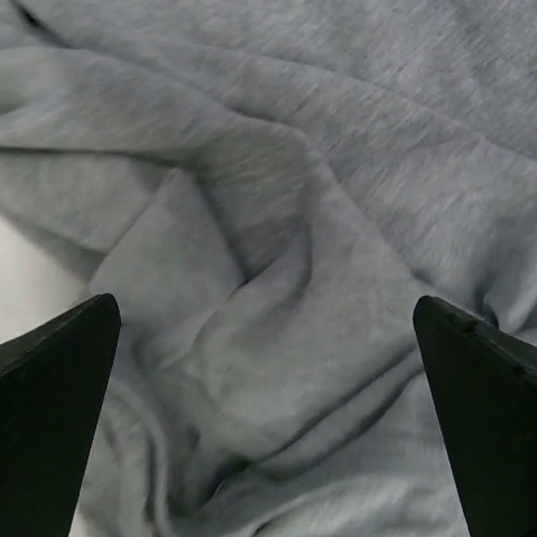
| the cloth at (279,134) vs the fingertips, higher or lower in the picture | higher |
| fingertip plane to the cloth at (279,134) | 2 inches |
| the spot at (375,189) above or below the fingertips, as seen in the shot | above |
